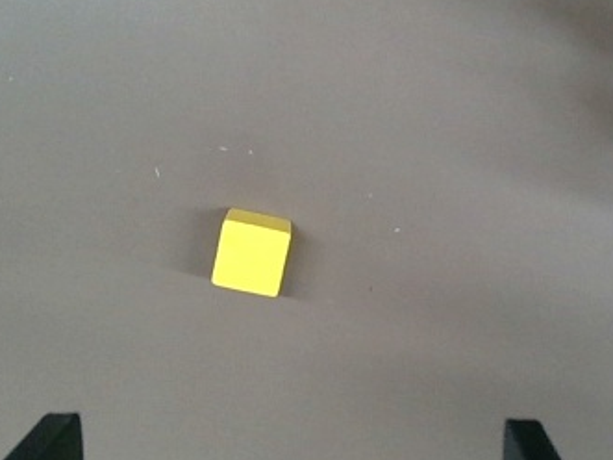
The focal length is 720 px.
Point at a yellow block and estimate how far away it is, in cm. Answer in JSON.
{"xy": [254, 242], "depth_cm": 52.0}
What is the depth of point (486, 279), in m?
0.582
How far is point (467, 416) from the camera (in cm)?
59.9
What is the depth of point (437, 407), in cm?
59.6
